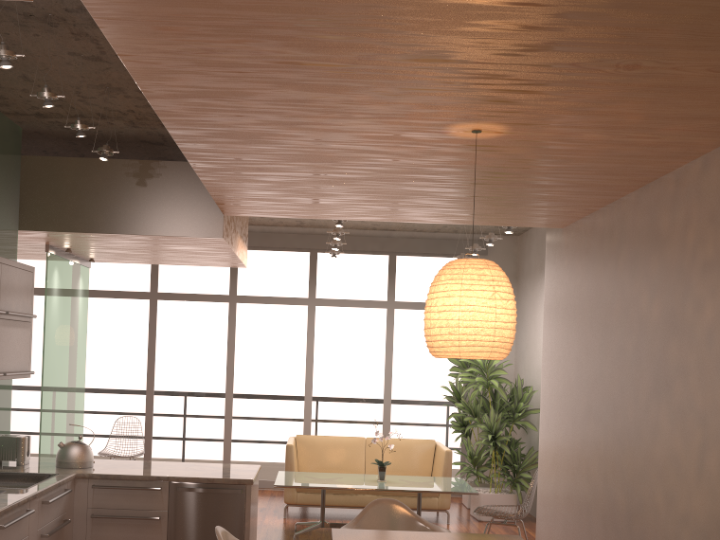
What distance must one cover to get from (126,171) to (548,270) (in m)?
3.41

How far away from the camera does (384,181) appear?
502 cm

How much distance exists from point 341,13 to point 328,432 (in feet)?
27.9

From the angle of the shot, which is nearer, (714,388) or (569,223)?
(714,388)

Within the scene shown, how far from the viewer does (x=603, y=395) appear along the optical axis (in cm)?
536

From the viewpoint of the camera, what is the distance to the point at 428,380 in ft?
35.3

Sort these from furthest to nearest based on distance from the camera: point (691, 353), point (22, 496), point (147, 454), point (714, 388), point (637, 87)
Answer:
point (147, 454)
point (22, 496)
point (691, 353)
point (714, 388)
point (637, 87)

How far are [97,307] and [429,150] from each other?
24.5 feet

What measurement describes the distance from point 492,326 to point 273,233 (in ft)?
24.4

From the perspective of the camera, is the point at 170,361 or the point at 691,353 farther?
the point at 170,361

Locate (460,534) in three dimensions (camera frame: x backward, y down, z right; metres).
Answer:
(-4.43, 1.43, 0.55)

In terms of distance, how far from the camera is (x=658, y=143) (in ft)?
13.2

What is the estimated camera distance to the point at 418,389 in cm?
1073

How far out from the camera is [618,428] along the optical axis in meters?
5.07

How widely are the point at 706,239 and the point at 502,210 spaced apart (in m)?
1.89

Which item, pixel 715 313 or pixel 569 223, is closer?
pixel 715 313

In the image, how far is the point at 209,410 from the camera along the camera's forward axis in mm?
10572

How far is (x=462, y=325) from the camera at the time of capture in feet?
11.8

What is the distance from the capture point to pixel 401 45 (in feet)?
9.43

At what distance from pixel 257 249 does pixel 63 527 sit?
6.08 m

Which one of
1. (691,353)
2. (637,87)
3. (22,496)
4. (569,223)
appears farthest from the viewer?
(569,223)

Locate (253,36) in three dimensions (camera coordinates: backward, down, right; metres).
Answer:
(-2.83, -0.76, -0.35)

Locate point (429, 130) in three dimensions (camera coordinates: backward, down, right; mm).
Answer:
(-3894, -629, 314)
